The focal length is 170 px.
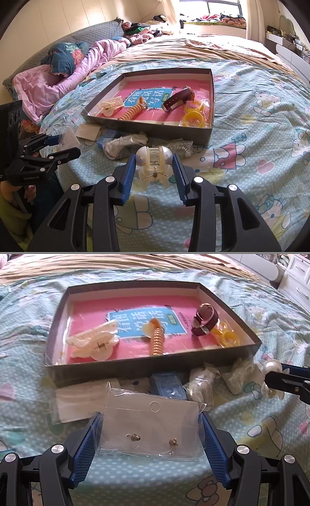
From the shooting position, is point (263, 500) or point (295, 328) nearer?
point (263, 500)

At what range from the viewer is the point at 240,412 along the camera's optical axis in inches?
7.52

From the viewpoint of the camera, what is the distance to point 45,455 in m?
0.063

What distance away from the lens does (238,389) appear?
20.8 centimetres

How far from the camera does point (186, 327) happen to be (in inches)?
11.27

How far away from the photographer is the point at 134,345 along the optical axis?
0.240m

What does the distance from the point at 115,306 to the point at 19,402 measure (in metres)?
0.241

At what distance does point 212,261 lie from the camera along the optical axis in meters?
0.714

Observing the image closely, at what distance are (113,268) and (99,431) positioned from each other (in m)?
0.559

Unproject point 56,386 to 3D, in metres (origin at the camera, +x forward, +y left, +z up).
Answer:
(0.180, 0.115, -0.009)

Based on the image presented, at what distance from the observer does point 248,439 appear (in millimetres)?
157

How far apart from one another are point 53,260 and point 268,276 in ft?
5.751

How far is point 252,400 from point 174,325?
0.567 ft

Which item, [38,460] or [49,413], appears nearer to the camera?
[38,460]

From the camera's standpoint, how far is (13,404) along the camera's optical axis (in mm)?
149

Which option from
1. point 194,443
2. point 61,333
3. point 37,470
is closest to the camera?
point 37,470

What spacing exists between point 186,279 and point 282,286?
1370 mm

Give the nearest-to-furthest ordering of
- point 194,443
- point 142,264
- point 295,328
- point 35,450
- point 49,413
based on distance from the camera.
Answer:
point 194,443 → point 35,450 → point 49,413 → point 295,328 → point 142,264

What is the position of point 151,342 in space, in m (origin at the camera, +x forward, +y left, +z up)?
(0.227, 0.005, 0.050)

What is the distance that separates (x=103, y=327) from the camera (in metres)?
0.215

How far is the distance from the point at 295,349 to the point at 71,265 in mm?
773

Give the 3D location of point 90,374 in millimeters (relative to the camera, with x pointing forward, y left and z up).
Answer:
(176, 69, 6)

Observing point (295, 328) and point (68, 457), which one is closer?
point (68, 457)
